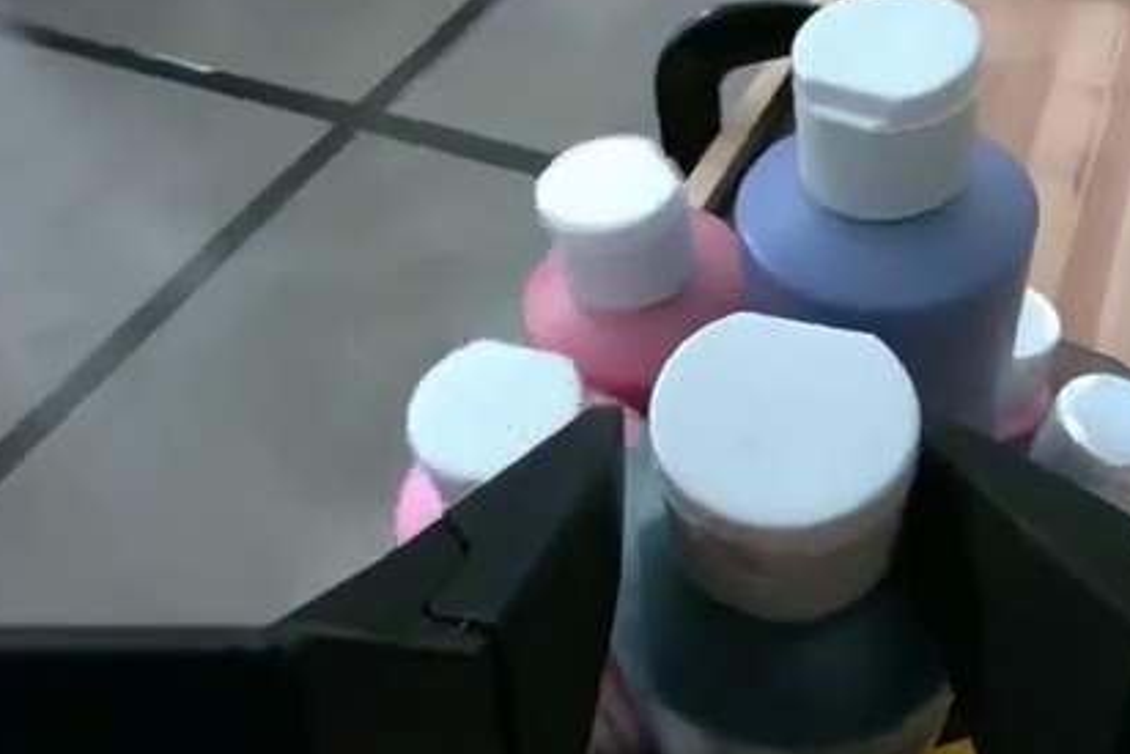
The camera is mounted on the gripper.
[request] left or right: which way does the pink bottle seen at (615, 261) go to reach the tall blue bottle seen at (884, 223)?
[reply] right
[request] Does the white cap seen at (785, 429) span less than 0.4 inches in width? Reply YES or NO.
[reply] NO
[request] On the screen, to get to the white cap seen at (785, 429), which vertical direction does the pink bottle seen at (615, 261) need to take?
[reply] down
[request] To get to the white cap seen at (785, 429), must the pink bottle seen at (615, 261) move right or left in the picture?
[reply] right
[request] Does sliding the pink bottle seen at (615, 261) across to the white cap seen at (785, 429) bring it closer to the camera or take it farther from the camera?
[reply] closer
